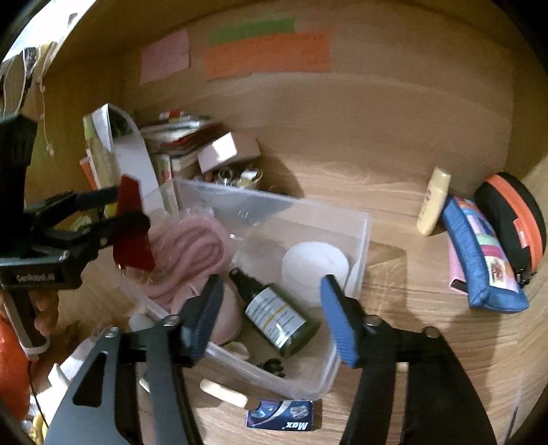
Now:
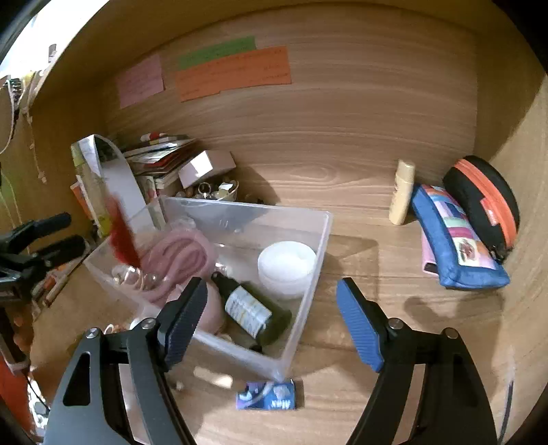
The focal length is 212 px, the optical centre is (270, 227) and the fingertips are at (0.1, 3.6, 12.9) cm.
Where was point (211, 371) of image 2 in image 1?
[221, 386]
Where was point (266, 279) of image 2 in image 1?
[292, 282]
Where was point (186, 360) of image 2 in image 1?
[192, 369]
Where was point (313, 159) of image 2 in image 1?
[345, 155]
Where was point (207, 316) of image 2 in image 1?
[222, 320]
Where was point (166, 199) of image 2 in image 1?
[181, 182]
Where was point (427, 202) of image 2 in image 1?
[459, 215]
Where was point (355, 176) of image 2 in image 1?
[386, 178]
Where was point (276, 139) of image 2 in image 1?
[308, 129]
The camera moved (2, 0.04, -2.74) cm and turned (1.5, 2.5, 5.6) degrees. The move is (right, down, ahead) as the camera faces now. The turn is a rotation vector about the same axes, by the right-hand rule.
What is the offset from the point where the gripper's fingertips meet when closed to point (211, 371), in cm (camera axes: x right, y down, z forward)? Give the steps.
Match in image 1: (221, 386)
Lens distortion: too large to triangulate
Depth ≈ 15.7 cm
Right of the camera ≈ -5.5 cm
Down from the camera ≈ 13.2 cm
From the fingertips = (right, down, depth) − fingertips = (-5.5, 13.2, 15.7) − (0.1, 3.6, 12.9) = (-5.6, 9.6, 2.8) cm
If I closed now, would that point be between the fingertips? no
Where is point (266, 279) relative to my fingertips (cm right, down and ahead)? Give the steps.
Match in image 1: (292, 282)
Lens distortion: small
Corrected for the turn = (292, 282) rotated by (-1.5, -2.5, -5.6) degrees = (288, 286)
Parallax in x = 288 − 266 = 22 px
Pixels from centre = 288 − 270 = 18 px
Depth = (focal length × move right − pixels from centre × move ahead) / parallax = (212 × 2 − 18 × (-2.74)) / 22 = (424 − (-49.32)) / 22 = 473.32 / 22 = 21.5 cm
Right of the camera = (x − centre x) × depth / focal length = (266 − 270) × 21.5 / 212 = -0.4 cm
Down from the camera = (y − centre y) × depth / focal length = (279 − 227) × 21.5 / 212 = 5.3 cm
From the fingertips = (right, down, depth) − fingertips = (-0.4, 5.3, 21.5) − (0.1, 3.6, 12.9) = (-0.5, 1.7, 8.6) cm
If I closed now, would that point be between the fingertips? no
